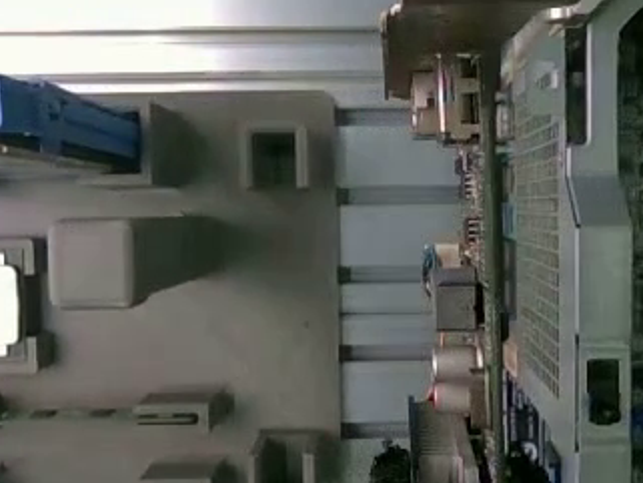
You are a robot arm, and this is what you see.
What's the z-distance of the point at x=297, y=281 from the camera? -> Roughly 398 mm.
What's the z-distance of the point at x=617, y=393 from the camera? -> Roughly 226 mm.
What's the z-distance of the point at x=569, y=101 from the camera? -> Roughly 239 mm.
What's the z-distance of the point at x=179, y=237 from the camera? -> Roughly 342 mm.
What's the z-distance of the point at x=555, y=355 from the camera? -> Roughly 258 mm.
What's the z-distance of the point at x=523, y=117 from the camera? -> Roughly 311 mm.
